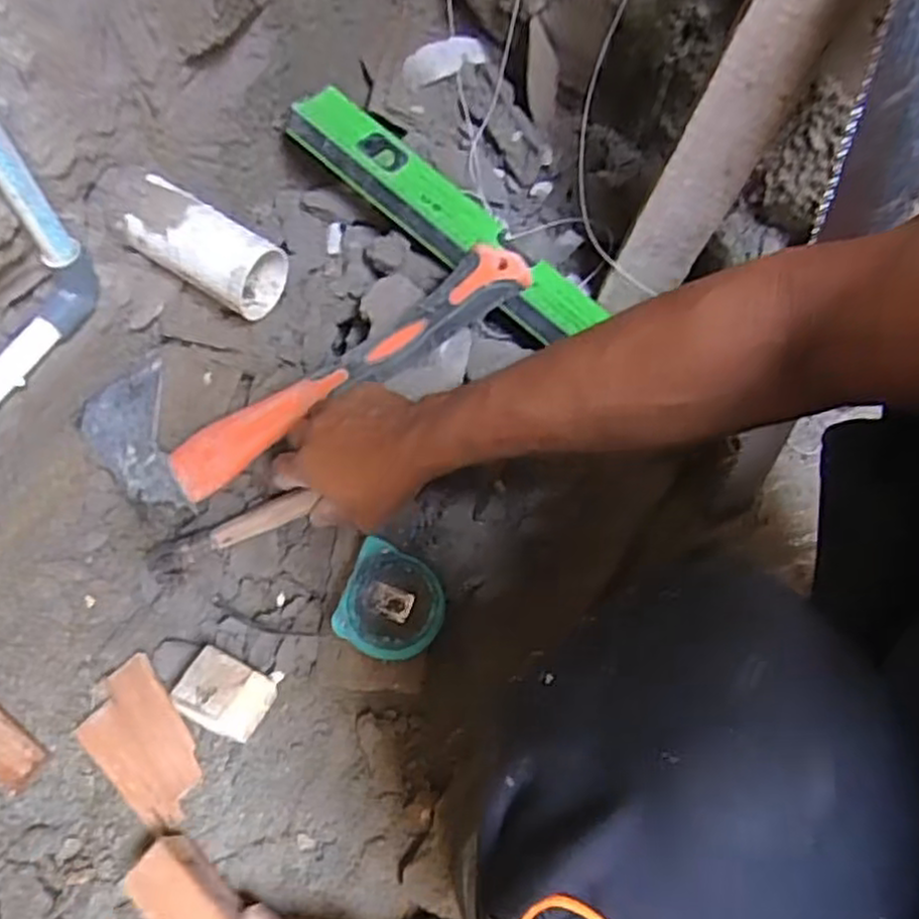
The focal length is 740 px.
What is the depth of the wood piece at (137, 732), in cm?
57.8
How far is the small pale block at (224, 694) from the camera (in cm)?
57.1
